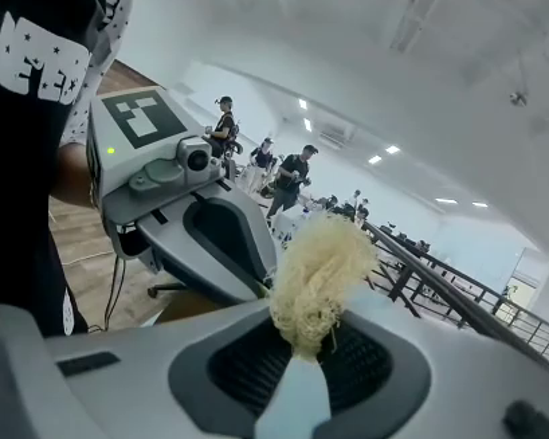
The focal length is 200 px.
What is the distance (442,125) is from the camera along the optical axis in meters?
2.077

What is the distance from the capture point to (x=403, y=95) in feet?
7.034

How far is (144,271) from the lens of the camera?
150.0cm

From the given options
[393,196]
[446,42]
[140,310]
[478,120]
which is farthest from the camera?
[393,196]

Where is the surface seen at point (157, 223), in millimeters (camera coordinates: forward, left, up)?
(134, 81, -4)

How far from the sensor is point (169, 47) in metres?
2.313

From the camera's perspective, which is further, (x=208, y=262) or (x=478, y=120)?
(x=478, y=120)

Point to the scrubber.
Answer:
(316,271)

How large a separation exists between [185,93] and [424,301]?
19.315 ft

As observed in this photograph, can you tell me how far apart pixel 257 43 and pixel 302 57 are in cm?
80.2

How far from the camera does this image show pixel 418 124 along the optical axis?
2199 mm

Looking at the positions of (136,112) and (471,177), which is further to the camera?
(471,177)

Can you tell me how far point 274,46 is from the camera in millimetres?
2453

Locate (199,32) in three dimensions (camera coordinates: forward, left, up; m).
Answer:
(2.454, 1.358, 2.954)

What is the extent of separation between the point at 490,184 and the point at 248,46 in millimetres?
4474

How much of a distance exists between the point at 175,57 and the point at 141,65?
0.541 metres

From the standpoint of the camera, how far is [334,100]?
2467mm

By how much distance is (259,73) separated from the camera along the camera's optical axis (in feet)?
8.688
